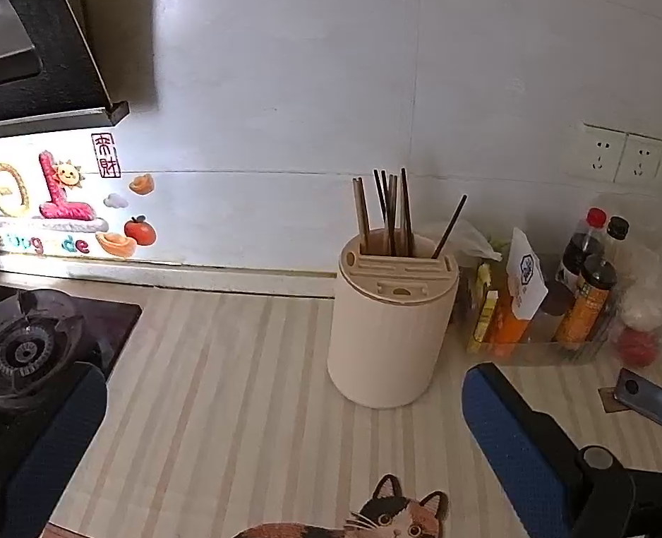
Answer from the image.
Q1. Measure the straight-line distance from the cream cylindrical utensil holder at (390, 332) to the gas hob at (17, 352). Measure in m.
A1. 0.541 metres

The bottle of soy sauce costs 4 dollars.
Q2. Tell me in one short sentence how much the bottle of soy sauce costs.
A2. The bottle of soy sauce costs 4 dollars.

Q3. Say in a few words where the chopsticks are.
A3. In the cream cylindrical holder

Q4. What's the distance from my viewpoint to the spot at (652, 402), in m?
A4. 0.519 metres

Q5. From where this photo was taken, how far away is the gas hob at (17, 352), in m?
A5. 0.515 metres

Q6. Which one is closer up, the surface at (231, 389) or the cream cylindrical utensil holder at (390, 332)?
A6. the cream cylindrical utensil holder at (390, 332)

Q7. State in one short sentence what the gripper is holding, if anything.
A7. The gripper is not holding anything.

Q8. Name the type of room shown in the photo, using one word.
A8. Kitchen

